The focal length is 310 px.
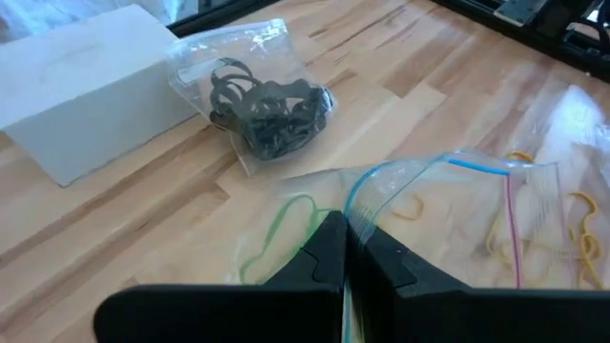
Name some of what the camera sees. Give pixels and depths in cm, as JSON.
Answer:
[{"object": "white box", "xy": [91, 86], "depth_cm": 24.8}]

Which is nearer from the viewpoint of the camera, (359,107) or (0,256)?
(0,256)

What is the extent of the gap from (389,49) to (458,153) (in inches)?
7.97

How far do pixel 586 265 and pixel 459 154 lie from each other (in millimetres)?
154

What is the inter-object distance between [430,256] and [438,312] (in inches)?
10.32

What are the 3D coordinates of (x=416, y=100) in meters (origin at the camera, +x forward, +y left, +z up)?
(0.400, -0.142, 0.096)

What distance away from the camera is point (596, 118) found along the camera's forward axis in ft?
1.36

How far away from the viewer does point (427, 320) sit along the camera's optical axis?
4.4cm

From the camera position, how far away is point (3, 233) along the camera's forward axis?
25.3 cm

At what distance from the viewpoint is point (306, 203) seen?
0.30m

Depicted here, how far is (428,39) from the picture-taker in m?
0.49

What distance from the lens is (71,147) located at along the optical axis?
26.2 centimetres

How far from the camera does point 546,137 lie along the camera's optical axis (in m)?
0.38

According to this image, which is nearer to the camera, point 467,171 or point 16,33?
point 467,171

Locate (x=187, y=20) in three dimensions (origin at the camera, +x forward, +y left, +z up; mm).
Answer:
(420, 166, 212)

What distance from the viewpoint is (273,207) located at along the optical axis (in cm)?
29.2

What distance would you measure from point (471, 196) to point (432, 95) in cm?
15.5

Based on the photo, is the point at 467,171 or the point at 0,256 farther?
the point at 467,171
